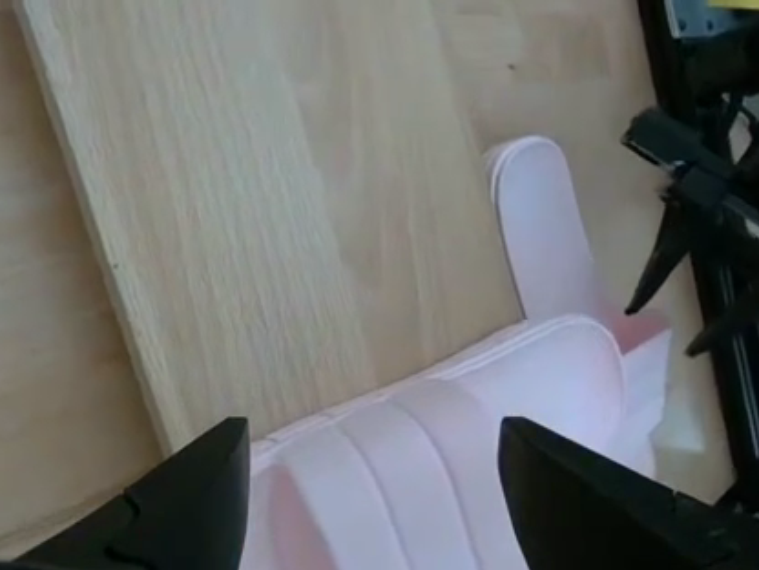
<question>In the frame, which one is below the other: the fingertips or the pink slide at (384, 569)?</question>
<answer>the pink slide at (384, 569)</answer>
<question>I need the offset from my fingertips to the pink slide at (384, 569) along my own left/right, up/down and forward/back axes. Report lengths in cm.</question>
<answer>right 0.9, then down 7.7, then forward 5.3</answer>
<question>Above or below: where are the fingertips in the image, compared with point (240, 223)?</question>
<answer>below</answer>
